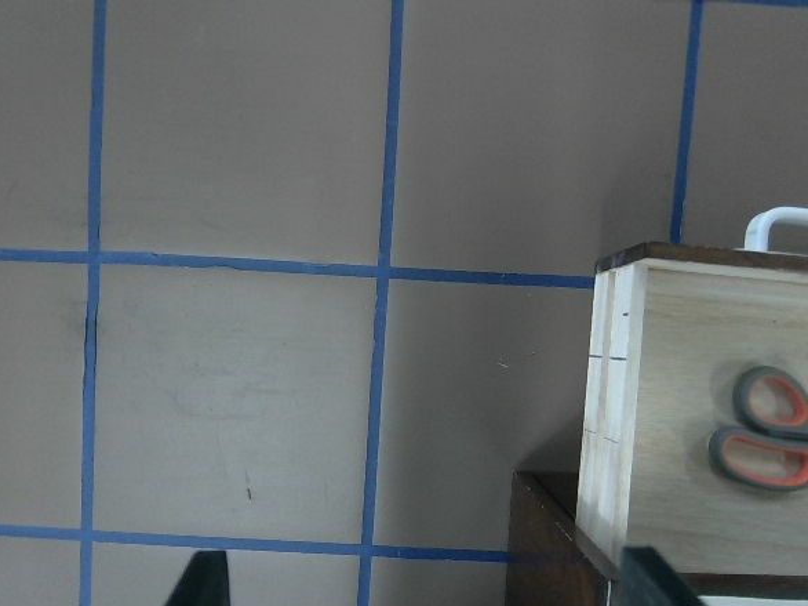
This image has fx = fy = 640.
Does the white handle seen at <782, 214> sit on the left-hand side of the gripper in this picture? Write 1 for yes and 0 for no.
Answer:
0
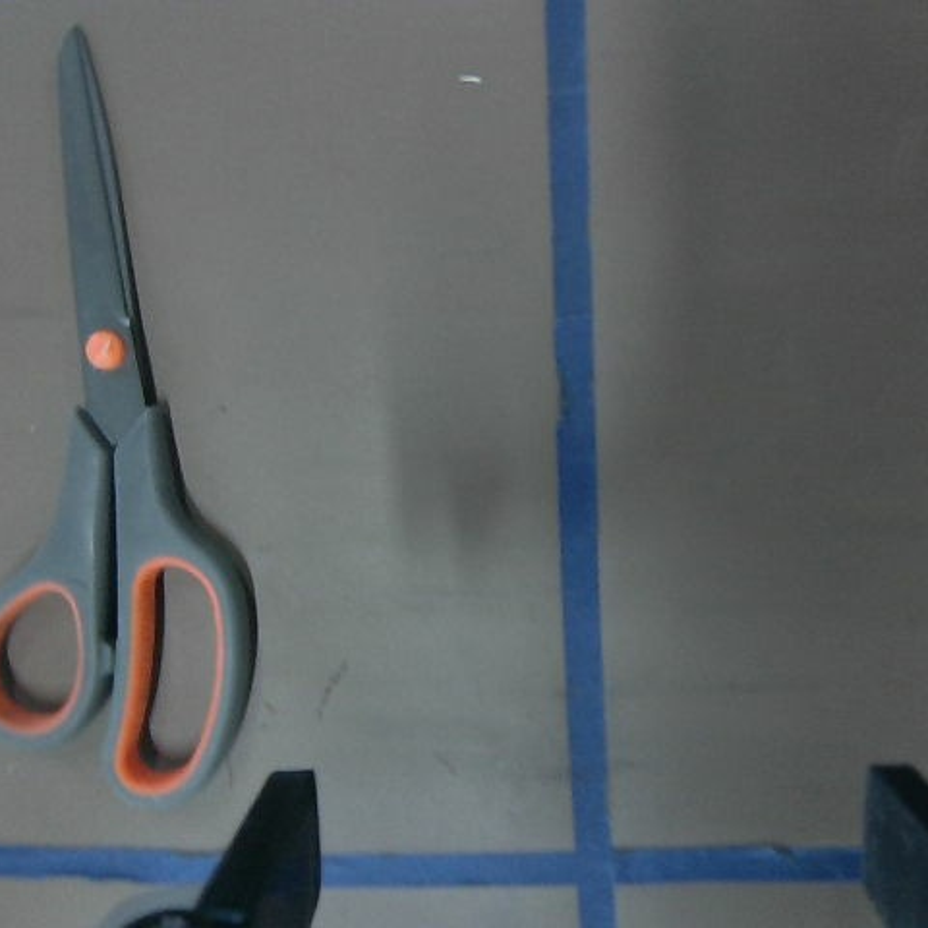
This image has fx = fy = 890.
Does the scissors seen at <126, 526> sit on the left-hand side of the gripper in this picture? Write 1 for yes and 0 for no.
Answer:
1
